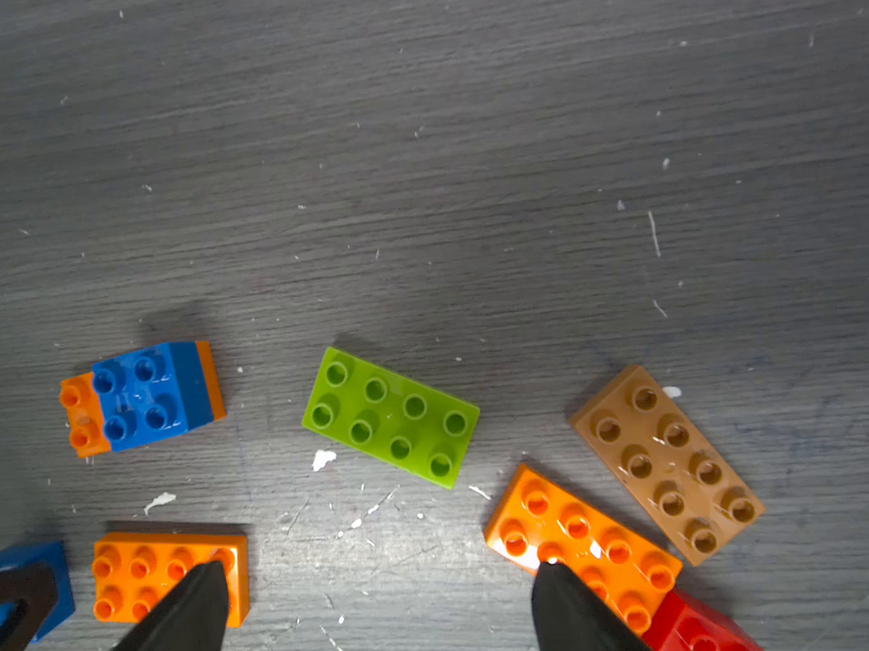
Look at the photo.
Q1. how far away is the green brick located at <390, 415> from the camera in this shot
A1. 16.1 centimetres

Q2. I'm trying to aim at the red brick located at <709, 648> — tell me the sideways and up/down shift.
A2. right: 10.4 centimetres, down: 6.0 centimetres

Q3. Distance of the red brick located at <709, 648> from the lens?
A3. 14.0 centimetres

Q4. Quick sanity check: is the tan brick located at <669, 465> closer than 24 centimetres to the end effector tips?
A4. yes

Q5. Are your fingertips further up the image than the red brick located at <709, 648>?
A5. yes

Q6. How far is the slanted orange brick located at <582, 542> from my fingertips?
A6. 9.2 centimetres

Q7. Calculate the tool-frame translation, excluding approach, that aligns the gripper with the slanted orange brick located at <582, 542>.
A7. right: 6.8 centimetres, down: 4.3 centimetres

